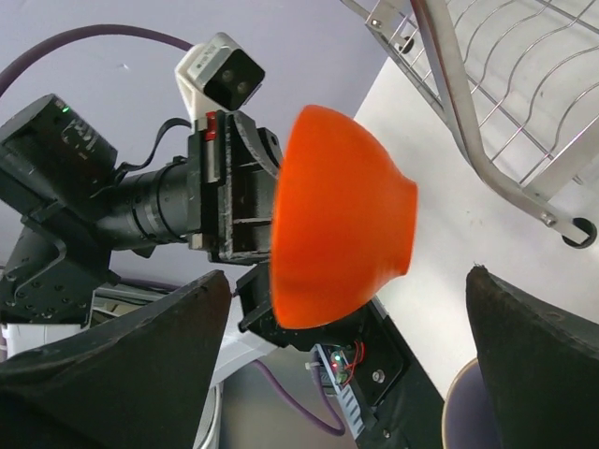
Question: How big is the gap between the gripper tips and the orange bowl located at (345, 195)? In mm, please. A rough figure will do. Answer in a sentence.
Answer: From the fingertips, the distance to the orange bowl located at (345, 195) comes to 33 millimeters.

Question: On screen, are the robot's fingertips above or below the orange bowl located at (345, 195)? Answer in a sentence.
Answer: In the image, the robot's fingertips are below the orange bowl located at (345, 195).

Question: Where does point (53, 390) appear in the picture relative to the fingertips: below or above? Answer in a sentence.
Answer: Point (53, 390) appears below the fingertips in the picture.

